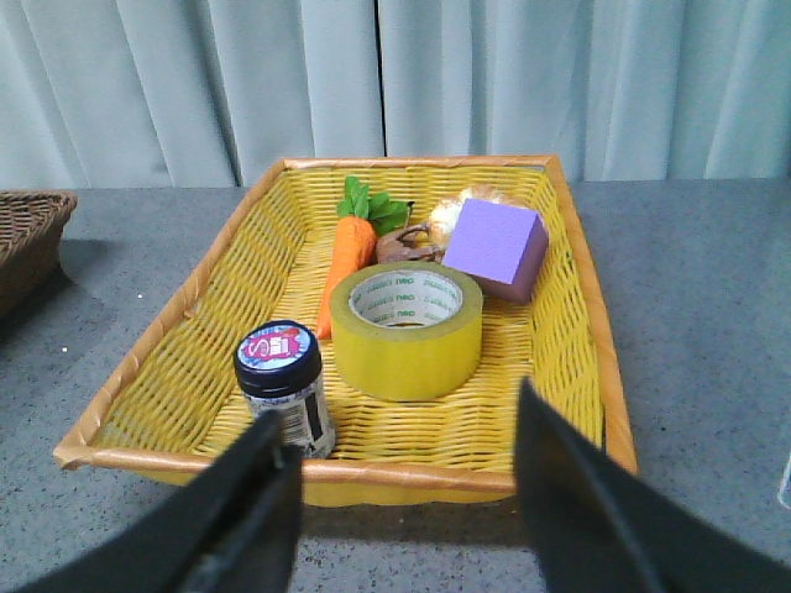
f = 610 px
If I want a cropped picture showing the jar without the purple block at x=498, y=243, should I cut from the left or right side?
=> right
If this photo were flipped vertically, which side of the jar would the tape appear on, right or left?
=> right
I want to add a text label beside the purple block at x=498, y=243 on its side facing the gripper. Should it go to the right or left of the purple block at x=498, y=243?
=> left
Is less or more of the yellow basket at x=168, y=410 found on the photo's left half than on its right half?
=> more
